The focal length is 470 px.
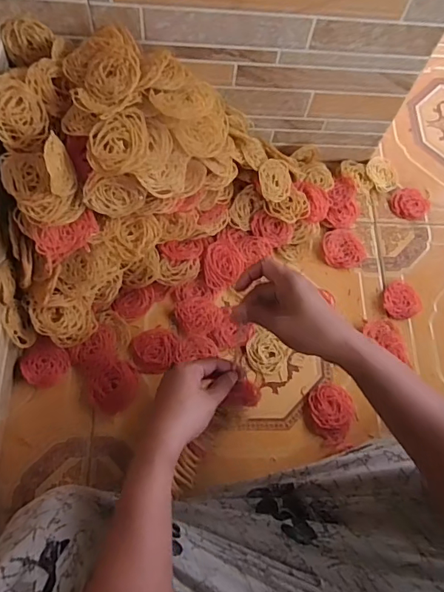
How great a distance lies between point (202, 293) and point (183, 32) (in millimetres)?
318

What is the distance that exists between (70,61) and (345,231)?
0.427 m

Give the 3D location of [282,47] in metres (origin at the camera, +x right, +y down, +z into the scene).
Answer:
(0.072, -0.294, 0.560)

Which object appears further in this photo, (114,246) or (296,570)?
(114,246)

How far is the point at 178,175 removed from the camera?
1.629 ft

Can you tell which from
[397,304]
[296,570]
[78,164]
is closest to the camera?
[296,570]

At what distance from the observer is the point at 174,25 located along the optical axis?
0.533 m

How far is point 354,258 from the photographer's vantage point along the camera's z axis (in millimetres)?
693

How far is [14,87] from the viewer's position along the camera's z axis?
0.480 m

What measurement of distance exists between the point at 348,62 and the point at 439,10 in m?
0.109

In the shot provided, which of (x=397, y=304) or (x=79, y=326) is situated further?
(x=397, y=304)

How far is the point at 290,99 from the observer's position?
0.640 meters

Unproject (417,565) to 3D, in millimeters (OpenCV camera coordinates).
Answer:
(179, 246, 432)

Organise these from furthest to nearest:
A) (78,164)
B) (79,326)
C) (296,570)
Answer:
(79,326) > (78,164) > (296,570)

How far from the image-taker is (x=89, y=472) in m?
0.560

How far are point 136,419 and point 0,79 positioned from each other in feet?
1.332

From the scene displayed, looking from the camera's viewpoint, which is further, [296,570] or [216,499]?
[216,499]

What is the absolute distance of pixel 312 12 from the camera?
20.49 inches

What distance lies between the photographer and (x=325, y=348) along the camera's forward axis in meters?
0.456

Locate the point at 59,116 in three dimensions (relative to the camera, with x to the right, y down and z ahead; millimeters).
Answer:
(-173, -190, 502)

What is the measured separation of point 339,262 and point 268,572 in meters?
0.415

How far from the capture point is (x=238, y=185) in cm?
67.2

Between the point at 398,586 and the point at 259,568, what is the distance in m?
0.126
